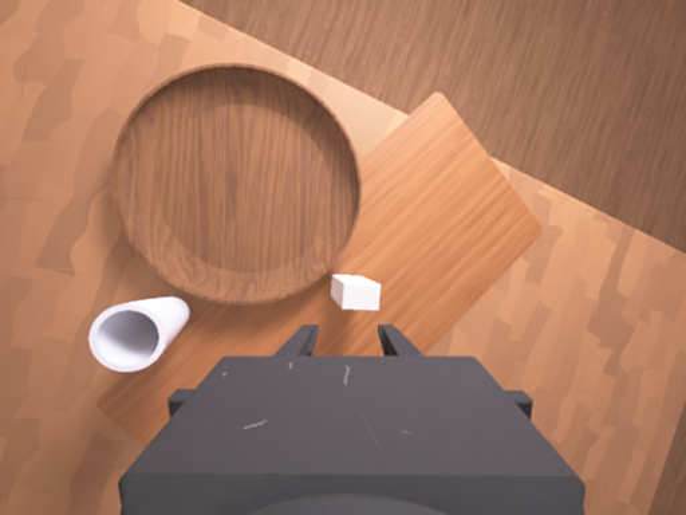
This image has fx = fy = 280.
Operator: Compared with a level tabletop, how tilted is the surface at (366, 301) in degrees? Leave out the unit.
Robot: 0
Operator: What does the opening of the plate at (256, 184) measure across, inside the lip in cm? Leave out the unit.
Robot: 22.7
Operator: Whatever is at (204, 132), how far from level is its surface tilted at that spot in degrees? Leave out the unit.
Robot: 0
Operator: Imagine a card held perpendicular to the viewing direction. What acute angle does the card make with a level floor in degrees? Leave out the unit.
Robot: 11
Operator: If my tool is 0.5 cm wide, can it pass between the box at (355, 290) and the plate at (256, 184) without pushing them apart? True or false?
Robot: true
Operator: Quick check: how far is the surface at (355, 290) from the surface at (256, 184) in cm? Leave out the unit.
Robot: 15.4
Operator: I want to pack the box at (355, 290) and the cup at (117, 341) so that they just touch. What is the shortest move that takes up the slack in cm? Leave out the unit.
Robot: 13.8
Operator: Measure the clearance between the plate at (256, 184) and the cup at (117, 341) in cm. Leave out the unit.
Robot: 1.2
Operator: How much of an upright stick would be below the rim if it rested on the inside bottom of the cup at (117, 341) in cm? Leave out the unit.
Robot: 7.4
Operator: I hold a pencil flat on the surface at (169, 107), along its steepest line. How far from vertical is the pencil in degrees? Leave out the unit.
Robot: 64
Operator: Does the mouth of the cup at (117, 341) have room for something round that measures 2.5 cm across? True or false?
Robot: true
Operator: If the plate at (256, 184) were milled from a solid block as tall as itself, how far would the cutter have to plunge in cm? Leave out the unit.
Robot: 1.8
